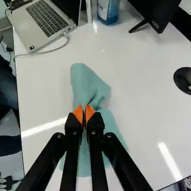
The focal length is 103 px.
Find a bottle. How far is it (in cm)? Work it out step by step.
Position in the image: (108, 4)
Edges: (97, 4), (119, 4)
Size in the image = 119 - 97 = 22 px
Physical size: about 8.0 cm
Distance = focal length * physical size / size in the image = 103 * 8.0 / 22 = 37.5 cm
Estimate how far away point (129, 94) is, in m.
0.289
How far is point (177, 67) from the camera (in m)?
0.301
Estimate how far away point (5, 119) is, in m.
1.149
